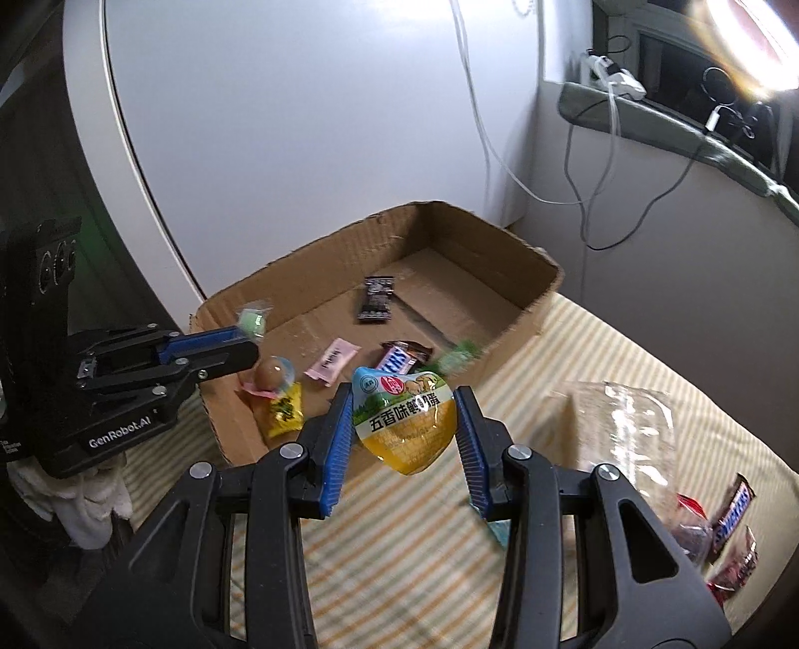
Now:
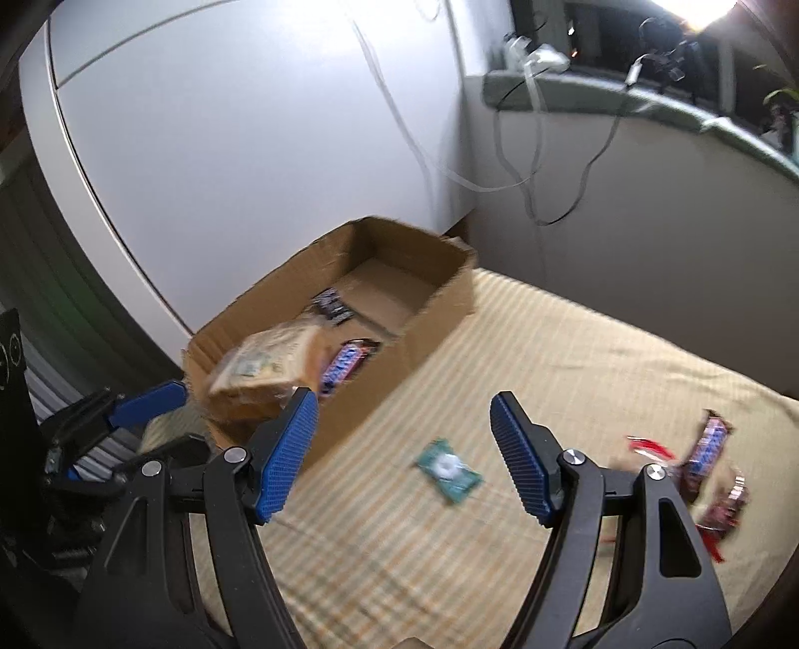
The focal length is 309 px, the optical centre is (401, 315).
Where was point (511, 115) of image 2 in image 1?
[584, 131]
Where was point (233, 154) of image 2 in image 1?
[296, 96]
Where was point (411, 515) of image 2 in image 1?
[453, 559]
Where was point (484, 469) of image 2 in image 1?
hidden
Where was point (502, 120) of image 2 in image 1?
[574, 134]
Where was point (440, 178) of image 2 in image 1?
[500, 177]
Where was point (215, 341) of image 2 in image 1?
[231, 310]
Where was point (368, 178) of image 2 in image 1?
[432, 160]
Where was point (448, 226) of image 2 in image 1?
hidden
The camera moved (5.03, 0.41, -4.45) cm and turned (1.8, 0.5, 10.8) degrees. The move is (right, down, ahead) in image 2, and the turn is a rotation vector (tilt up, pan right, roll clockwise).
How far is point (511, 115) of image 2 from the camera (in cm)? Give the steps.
Match in image 1: (584, 131)
Lens distortion: too large to triangulate
Estimated depth ≈ 46.2 cm
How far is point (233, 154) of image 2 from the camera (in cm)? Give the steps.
Match in image 1: (296, 96)
Lens distortion: too large to triangulate
Estimated depth ≈ 27.3 cm
